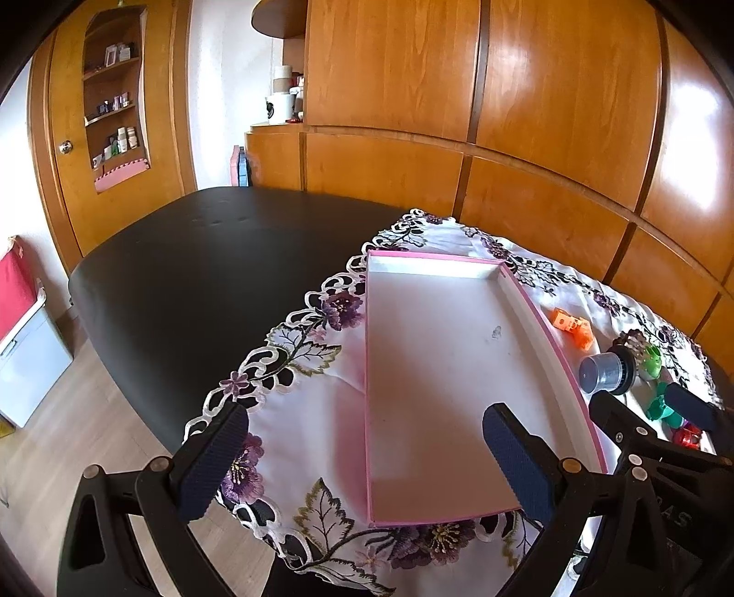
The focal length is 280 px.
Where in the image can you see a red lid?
(15, 295)

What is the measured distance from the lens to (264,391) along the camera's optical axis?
0.221 m

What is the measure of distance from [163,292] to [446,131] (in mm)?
561

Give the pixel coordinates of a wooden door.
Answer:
[114,137]

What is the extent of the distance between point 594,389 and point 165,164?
6.596 feet

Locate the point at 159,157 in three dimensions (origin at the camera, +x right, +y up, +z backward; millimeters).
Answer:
(-1221, 968, -1127)

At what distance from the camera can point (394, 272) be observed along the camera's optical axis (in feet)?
1.167

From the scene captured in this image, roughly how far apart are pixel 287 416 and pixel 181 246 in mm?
400

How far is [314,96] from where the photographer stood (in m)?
0.481

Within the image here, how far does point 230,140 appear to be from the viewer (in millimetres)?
1173

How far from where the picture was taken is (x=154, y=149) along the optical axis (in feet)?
3.521

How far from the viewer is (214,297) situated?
12.37 inches

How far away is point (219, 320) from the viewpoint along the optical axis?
0.285 metres

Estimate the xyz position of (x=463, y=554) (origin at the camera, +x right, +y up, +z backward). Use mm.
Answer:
(66, -155, -132)

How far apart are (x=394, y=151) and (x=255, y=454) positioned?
57.5 cm

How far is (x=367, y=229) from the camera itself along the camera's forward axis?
46.3 cm

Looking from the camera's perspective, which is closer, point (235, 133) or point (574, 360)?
point (574, 360)

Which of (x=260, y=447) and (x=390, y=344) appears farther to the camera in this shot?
(x=390, y=344)

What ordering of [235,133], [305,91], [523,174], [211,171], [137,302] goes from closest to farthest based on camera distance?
1. [137,302]
2. [523,174]
3. [305,91]
4. [235,133]
5. [211,171]
